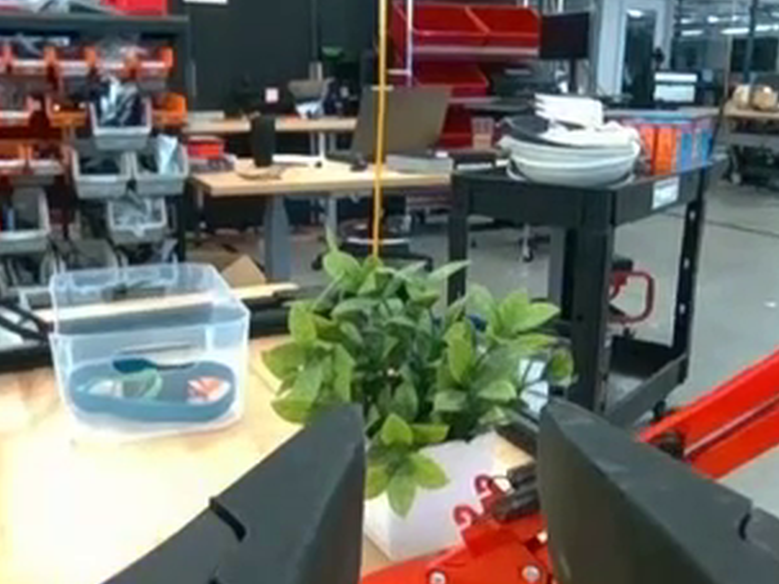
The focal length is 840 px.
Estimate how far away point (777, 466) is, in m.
2.278
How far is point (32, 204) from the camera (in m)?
2.162
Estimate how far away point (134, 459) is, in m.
0.534
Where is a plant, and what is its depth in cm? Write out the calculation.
Location: (433, 369)
Edges: (329, 277), (490, 429)
Apparent size = sqrt((490 - 329)^2 + (429 - 277)^2) = 221 px
Real size ≈ 10.6 cm
Depth = focal length * real size / apparent size = 840 * 10.6 / 221 = 40.3 cm
